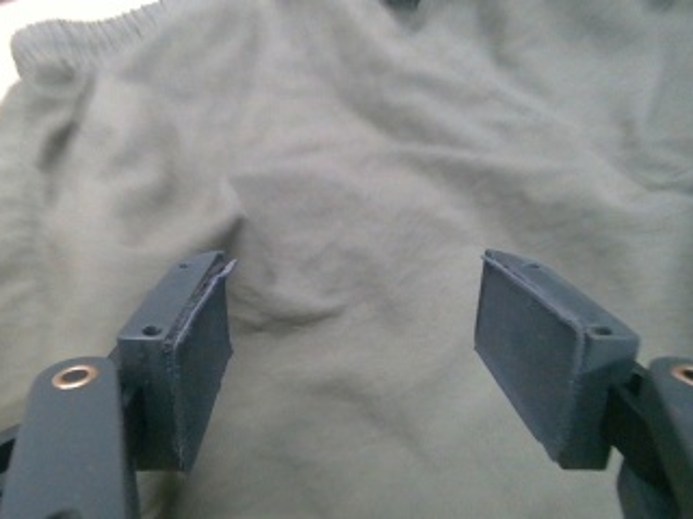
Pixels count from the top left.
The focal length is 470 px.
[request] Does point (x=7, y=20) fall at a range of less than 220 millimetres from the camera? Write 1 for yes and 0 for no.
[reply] 0
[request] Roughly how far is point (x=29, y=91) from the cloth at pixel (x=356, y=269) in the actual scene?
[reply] 169 millimetres
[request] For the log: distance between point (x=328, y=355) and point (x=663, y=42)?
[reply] 237 millimetres
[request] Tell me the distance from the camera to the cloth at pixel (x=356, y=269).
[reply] 186 millimetres
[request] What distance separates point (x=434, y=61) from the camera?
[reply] 242 millimetres
